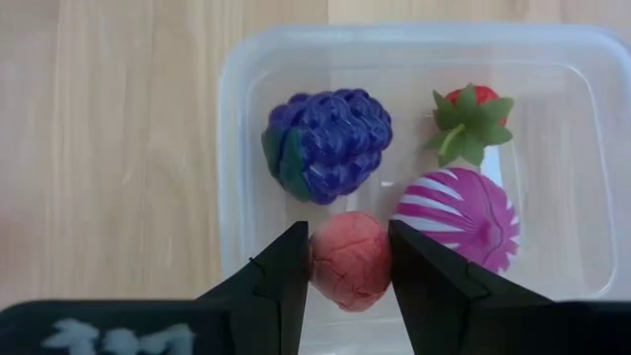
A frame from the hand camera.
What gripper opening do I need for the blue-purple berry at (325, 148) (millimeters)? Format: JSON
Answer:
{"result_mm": 55}
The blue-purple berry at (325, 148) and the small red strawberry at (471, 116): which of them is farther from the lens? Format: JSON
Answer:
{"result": "small red strawberry"}
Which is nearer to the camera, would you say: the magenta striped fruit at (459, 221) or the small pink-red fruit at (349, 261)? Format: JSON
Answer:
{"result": "small pink-red fruit"}
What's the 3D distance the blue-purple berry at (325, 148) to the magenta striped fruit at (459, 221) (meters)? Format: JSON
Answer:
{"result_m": 0.062}
